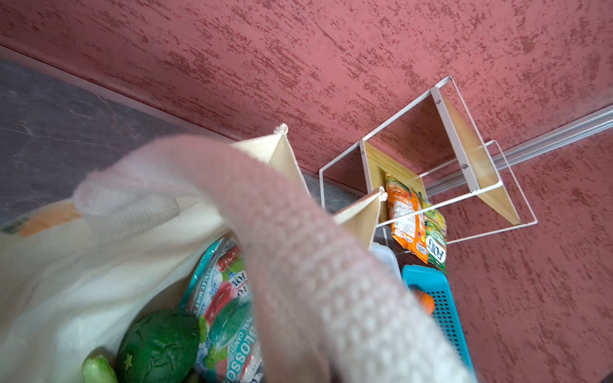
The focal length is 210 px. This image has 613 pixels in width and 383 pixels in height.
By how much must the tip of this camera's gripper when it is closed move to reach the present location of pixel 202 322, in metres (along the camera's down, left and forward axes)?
(0.073, 0.100, 0.121)

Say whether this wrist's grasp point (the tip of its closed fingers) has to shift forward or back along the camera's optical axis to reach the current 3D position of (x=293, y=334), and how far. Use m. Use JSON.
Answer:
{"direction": "back", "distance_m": 0.032}

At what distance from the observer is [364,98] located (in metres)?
0.42

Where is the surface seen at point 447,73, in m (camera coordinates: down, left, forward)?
(-0.194, -0.255, 0.381)

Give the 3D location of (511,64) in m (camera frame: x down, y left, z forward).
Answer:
(-0.204, -0.361, 0.373)

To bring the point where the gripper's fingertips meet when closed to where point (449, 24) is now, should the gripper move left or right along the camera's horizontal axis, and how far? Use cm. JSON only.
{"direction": "right", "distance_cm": 21.2}

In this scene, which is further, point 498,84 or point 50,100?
point 498,84

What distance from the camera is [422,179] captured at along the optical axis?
0.73 m

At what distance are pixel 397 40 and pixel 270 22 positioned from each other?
190 mm

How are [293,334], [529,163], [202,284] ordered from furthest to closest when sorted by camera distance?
[529,163] > [202,284] > [293,334]

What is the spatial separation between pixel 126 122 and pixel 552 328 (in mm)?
970

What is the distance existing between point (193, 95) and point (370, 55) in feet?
1.04

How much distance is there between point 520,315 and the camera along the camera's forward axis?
54.0 cm

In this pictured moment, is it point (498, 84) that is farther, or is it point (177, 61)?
point (498, 84)

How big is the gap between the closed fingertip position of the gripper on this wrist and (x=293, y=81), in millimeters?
368

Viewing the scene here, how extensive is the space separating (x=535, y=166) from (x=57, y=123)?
101.4 centimetres

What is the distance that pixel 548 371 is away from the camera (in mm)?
488

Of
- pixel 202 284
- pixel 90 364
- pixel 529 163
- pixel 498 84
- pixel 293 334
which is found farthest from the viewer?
pixel 529 163

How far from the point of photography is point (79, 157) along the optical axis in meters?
0.30

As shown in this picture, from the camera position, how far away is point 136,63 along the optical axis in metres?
0.34

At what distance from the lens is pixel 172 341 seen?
0.19 m

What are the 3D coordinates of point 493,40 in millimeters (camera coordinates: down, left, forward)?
(-219, -295, 334)

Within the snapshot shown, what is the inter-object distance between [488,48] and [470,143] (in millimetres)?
144

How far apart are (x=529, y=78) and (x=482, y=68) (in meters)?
0.11

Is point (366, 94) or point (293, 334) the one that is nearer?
point (293, 334)

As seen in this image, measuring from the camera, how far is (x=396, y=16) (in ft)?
0.98

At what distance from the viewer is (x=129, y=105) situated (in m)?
0.37
